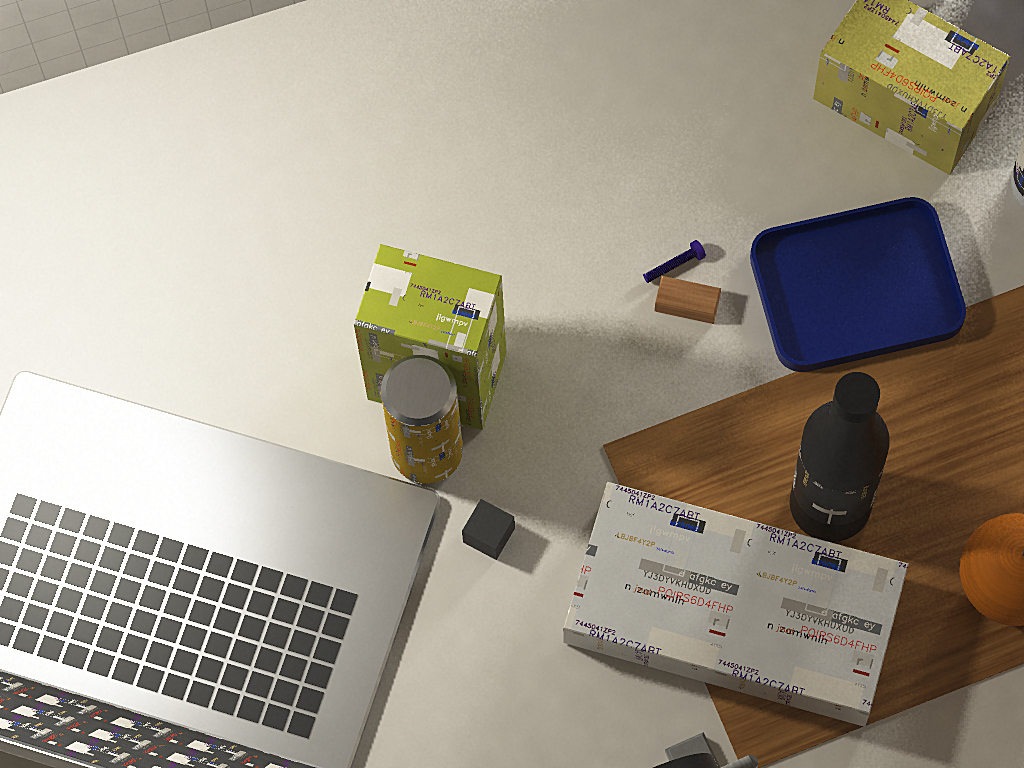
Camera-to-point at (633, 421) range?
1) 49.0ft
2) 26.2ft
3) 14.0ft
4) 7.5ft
4)

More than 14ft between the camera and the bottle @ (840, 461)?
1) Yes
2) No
2)

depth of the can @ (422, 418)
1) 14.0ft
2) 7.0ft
2)

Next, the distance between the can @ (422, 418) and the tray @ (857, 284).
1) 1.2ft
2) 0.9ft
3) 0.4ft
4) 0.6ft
1)

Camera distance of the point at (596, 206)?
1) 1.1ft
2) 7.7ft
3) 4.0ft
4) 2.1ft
2)

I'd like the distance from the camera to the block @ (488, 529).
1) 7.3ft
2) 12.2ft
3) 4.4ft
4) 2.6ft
1)

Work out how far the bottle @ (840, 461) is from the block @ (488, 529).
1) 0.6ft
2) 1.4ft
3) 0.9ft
3)

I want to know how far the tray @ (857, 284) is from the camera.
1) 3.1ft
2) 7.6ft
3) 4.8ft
2)

